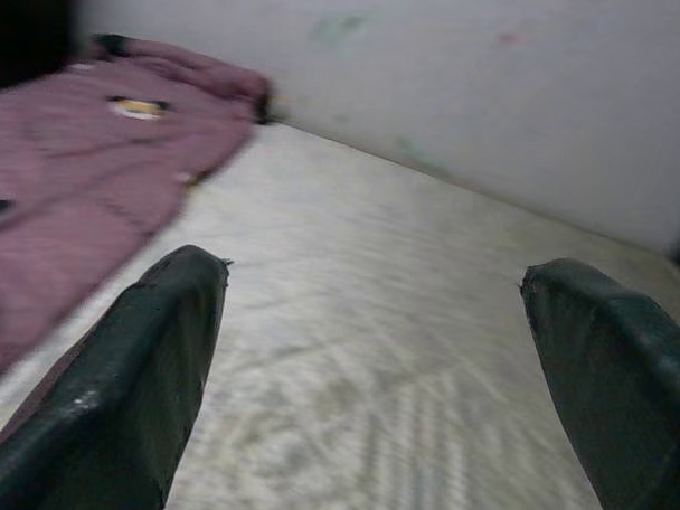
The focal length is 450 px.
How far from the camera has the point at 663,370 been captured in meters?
0.061

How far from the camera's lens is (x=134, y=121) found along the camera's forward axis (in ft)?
3.078

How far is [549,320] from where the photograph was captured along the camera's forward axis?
9.1 cm

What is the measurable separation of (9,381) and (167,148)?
55.0 centimetres

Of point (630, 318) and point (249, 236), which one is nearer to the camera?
point (630, 318)

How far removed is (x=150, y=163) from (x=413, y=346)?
572mm

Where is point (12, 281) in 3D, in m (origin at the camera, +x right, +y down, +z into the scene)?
(-0.380, 0.031, 0.525)

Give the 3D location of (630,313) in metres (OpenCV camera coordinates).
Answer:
(0.045, 0.009, 0.070)

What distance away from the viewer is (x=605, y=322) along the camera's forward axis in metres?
0.072

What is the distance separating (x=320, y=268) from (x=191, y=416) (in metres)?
0.679

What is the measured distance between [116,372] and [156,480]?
0.95 inches

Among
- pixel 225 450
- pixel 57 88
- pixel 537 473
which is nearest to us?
pixel 225 450

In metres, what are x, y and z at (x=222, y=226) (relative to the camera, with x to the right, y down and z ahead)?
(-0.203, -0.049, 0.782)

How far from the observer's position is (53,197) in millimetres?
674

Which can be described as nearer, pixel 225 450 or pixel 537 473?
pixel 225 450

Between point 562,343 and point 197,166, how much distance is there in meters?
0.875

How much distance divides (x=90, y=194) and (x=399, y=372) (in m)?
0.546

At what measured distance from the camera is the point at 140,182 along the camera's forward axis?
77.3 centimetres

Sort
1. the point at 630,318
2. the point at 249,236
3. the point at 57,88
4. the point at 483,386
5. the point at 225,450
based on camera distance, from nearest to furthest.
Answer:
the point at 630,318
the point at 225,450
the point at 483,386
the point at 249,236
the point at 57,88

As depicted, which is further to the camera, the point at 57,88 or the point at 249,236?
the point at 57,88

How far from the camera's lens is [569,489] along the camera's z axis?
0.551 metres

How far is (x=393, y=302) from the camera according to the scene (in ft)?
2.459

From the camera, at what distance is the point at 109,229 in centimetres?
65.6
